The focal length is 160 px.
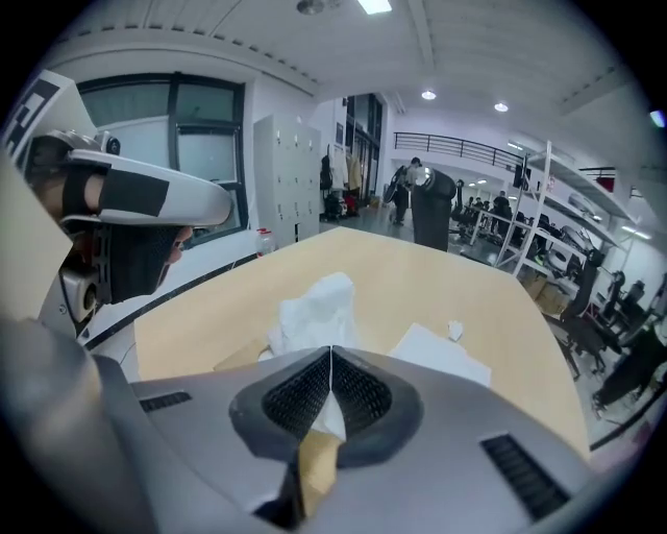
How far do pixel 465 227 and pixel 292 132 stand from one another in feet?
11.629

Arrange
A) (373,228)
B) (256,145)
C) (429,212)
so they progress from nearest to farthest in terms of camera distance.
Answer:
(429,212) → (256,145) → (373,228)

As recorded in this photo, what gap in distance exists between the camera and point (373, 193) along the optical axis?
14.904 ft

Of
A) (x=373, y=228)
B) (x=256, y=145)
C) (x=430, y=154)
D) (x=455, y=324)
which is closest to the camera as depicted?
(x=455, y=324)

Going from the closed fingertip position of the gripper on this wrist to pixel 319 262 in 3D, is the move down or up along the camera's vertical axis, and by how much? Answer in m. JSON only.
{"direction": "up", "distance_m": 0.080}

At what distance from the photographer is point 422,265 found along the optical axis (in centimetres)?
51.8

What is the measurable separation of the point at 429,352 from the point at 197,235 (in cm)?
240.5

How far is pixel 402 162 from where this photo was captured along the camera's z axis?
4.136 meters

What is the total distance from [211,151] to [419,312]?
2.521 m

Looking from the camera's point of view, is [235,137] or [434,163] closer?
[235,137]

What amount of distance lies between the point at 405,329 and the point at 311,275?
0.272m

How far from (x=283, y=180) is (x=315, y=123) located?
5.027 ft

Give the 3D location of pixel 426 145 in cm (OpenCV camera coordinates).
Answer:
(279.8, -374.9, 358.4)

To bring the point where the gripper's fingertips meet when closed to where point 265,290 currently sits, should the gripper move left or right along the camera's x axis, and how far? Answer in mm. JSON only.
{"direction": "left", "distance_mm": 158}

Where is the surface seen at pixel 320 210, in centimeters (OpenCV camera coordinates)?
(-25.4, -120.2, 301.4)

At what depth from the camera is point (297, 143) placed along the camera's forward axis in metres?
1.588

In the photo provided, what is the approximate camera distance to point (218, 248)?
1.658 m

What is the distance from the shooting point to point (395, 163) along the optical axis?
423.9 centimetres

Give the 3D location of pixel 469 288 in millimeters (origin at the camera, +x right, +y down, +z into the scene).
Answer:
(421, 55, 398)

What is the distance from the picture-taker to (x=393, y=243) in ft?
2.304

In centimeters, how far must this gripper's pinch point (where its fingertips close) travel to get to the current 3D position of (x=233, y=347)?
21.2

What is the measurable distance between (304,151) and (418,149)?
4.186 m

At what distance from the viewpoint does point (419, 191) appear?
30.66 inches

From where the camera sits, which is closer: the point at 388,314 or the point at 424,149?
the point at 388,314

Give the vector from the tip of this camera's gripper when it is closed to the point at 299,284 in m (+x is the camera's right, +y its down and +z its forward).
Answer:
(-0.078, -0.019, 0.288)

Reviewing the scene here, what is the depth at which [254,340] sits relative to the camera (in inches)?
9.52

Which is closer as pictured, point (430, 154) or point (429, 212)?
point (429, 212)
